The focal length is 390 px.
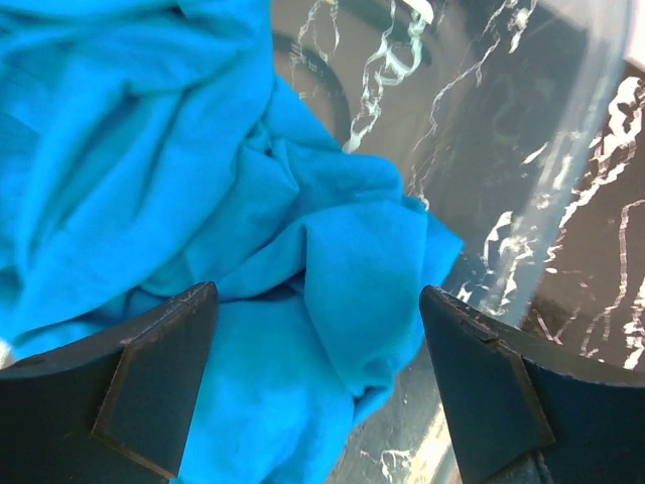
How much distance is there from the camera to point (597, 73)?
0.810ft

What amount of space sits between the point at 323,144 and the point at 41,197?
121 mm

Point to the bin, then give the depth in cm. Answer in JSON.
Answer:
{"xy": [565, 121], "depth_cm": 24.4}

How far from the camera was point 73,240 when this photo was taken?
15.1 cm

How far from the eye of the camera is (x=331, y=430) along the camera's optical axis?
0.153 meters

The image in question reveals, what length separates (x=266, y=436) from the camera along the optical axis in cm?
14.6

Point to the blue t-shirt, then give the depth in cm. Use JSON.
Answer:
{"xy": [150, 152], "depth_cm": 15.9}

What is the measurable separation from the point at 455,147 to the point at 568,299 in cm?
12.2

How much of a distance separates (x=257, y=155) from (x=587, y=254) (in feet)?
0.711

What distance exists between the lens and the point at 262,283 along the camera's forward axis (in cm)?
15.6

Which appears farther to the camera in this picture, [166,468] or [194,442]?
[194,442]

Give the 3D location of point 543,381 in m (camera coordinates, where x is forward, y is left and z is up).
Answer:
(0.069, -0.039, -0.024)

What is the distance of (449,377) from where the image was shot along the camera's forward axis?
11.8 cm

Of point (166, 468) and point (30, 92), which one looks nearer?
point (166, 468)

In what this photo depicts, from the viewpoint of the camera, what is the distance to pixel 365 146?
0.219 metres

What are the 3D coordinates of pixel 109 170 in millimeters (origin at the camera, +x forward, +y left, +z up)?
(155, 85, 30)

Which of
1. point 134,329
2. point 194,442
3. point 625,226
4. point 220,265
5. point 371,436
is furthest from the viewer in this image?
point 625,226

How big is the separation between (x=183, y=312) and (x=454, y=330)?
0.078 meters

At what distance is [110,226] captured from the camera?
6.11 inches
